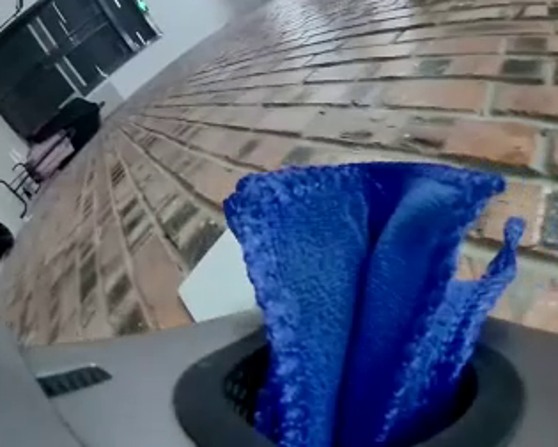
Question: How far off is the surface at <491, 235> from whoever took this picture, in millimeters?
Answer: 123 millimeters

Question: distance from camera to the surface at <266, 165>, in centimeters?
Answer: 30.8 centimeters

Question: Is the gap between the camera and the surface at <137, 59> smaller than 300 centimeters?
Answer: no

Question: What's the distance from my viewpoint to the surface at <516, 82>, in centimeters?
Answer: 15.6 centimeters

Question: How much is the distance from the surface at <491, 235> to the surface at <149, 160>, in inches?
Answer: 26.2 inches

